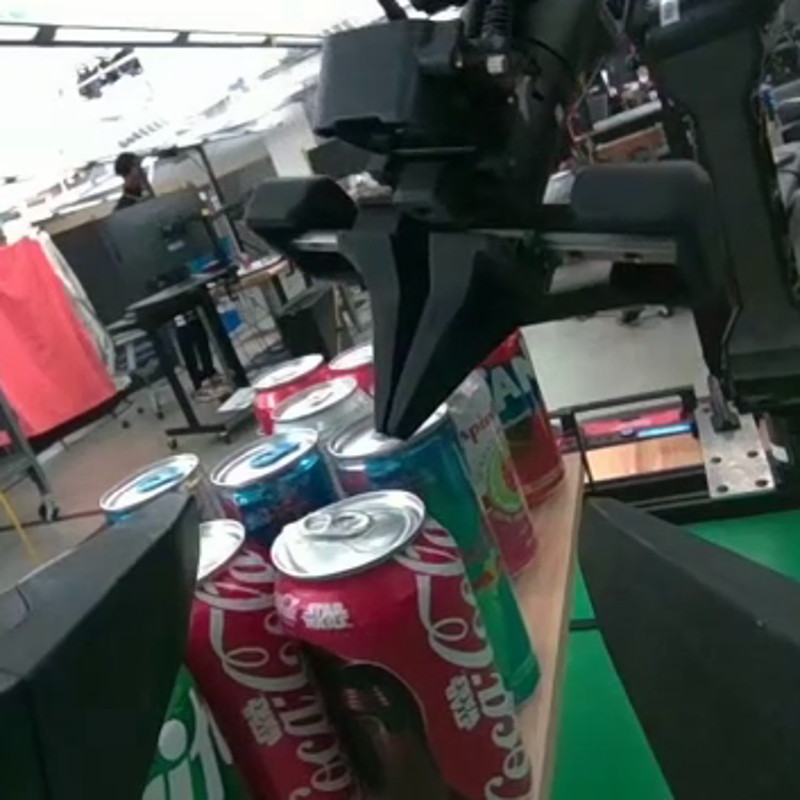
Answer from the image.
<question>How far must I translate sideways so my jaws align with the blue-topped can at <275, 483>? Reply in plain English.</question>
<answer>Looks like 1.2 inches left.</answer>
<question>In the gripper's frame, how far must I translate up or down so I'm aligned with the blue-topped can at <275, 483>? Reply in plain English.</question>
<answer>You'd move 3.2 inches down.</answer>
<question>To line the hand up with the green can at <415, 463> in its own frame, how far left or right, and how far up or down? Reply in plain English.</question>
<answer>Move 1.0 inches right and 2.6 inches down.</answer>
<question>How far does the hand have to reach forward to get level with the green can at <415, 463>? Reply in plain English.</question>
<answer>6.5 inches along the approach axis.</answer>
